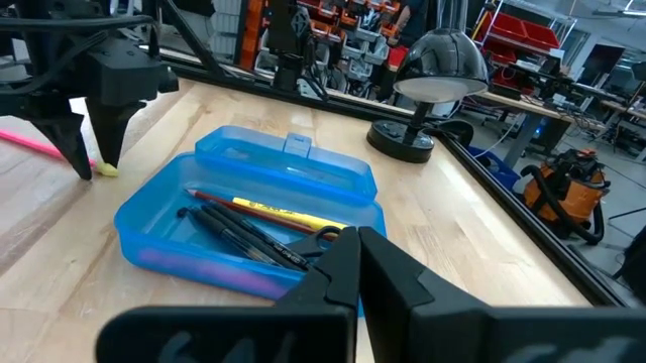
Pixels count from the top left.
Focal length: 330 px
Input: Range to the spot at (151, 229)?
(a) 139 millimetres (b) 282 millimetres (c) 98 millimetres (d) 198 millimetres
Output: b
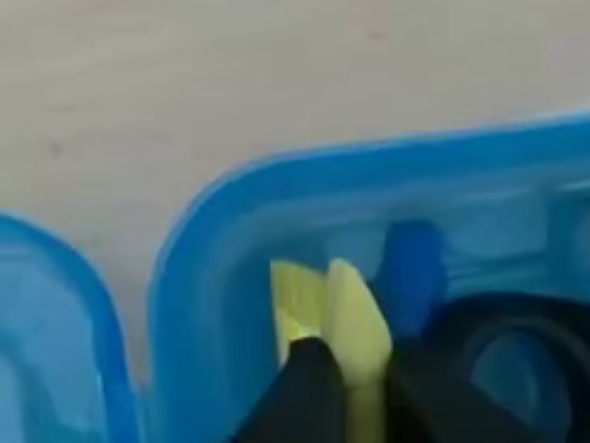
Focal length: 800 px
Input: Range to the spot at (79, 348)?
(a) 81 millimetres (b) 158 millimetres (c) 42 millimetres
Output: b
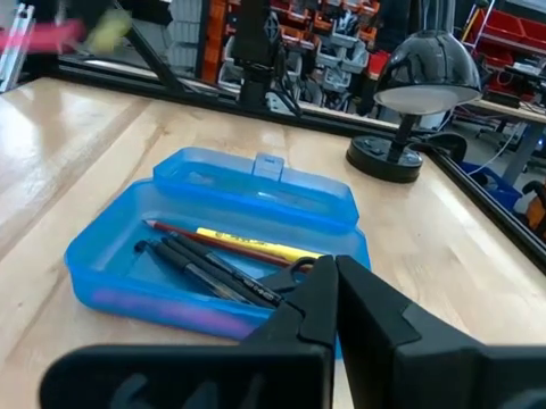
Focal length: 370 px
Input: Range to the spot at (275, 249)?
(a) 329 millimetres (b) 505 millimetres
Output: a
